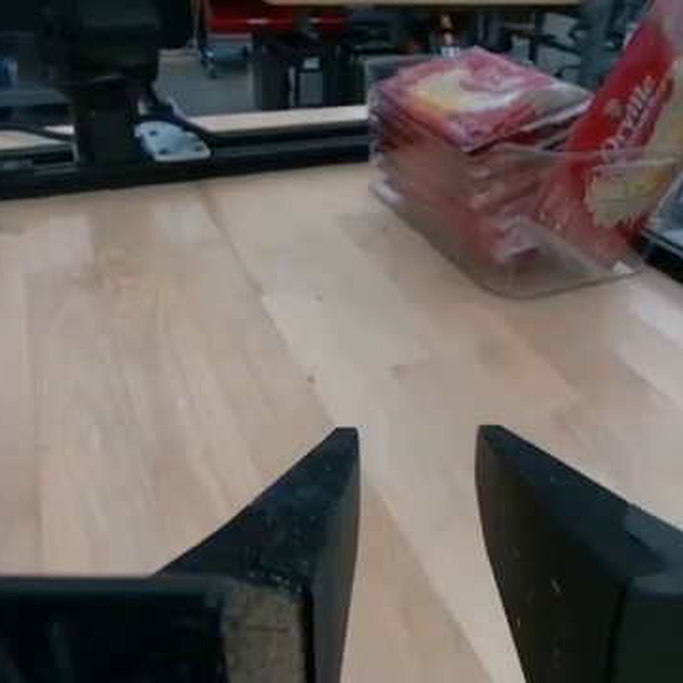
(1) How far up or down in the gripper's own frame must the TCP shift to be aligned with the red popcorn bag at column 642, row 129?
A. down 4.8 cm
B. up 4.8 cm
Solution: B
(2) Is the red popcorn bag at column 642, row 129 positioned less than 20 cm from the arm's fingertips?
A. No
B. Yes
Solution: A
